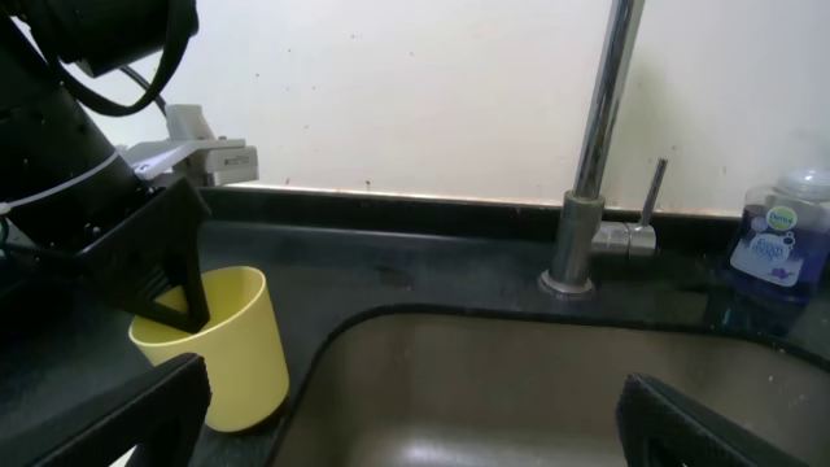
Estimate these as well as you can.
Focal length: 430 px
Robot self-check: advance 5 inches in gripper direction; still short of the faucet at (x=599, y=143)?
yes
Side offset from my fingertips to the faucet at (x=599, y=143)?
right 6.3 inches
